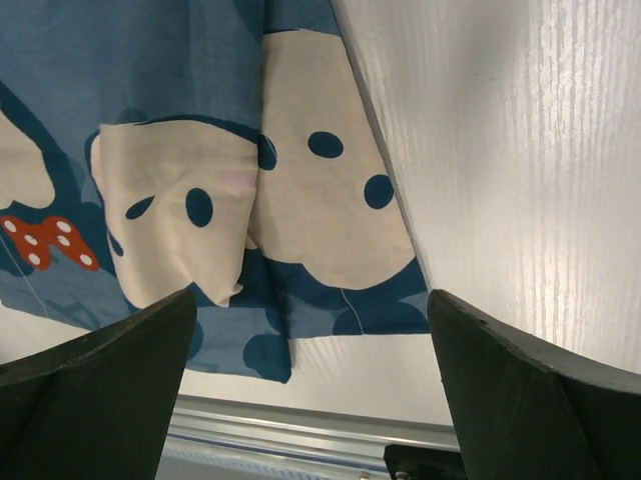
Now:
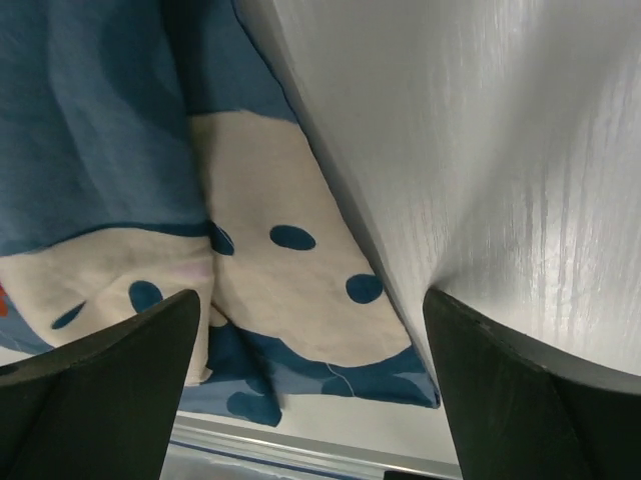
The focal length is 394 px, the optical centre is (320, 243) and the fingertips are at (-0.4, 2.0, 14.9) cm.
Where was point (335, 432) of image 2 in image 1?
[340, 393]
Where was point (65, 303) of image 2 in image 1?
[143, 189]
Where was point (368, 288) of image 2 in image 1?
[382, 191]
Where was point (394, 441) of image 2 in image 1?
[395, 397]
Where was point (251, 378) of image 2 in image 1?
[272, 309]
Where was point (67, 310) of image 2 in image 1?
[142, 199]
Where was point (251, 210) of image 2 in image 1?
[296, 118]
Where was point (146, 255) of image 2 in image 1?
[212, 152]
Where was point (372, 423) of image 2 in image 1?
[377, 374]
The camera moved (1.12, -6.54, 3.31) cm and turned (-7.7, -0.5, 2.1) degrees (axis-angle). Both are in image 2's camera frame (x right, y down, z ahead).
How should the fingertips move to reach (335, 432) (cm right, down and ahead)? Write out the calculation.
In image 1: (340, 393)
Lens distortion: small
Without the rotation = (340, 393) rotated by (7.7, 0.5, -2.1) degrees = (347, 334)
Disparity in y = 334 − 432 = -98 px
Pixels from centre = 334 − 243 = 91 px
Depth = (focal length × move down − pixels from centre × move ahead) / disparity = (394 × (-6.54) − 91 × 3.31) / (-98) = (-2576.76 − 301.21) / (-98) = -2877.97 / (-98) = 29.4 cm
Right of the camera ≈ 1.1 cm
Down from the camera ≈ 14.3 cm
From the fingertips = (right, down, depth) − fingertips = (1.1, 14.3, 29.4) − (-0.4, 2.0, 14.9) = (1.5, 12.3, 14.5) cm
Between the fingers? no
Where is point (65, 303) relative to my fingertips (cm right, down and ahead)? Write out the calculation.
In image 1: (143, 189)
Lens distortion: small
Without the rotation = (143, 189) rotated by (7.7, 0.5, -2.1) degrees = (140, 141)
Disparity in y = 141 − 303 = -162 px
Pixels from centre = 141 − 243 = -102 px
Depth = (focal length × move down − pixels from centre × move ahead) / disparity = (394 × (-6.54) − (-102) × 3.31) / (-162) = (-2576.76 − (-337.62)) / (-162) = -2239.14 / (-162) = 13.8 cm
Right of the camera ≈ -9.1 cm
Down from the camera ≈ 2.1 cm
From the fingertips = (right, down, depth) − fingertips = (-9.1, 2.1, 13.8) − (-0.4, 2.0, 14.9) = (-8.7, 0.1, -1.1) cm
Between the fingers? no
